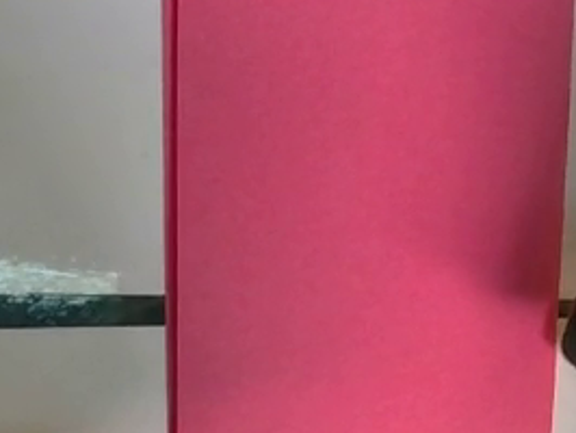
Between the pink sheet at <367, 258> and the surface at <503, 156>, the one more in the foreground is the pink sheet at <367, 258>.
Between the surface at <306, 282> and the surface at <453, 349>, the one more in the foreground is the surface at <306, 282>.
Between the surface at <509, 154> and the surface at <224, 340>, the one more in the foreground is the surface at <224, 340>.
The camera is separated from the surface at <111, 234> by 0.105 metres.
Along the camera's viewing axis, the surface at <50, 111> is 0.099 metres out.
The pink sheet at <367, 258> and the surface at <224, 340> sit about 0.032 metres from each other.
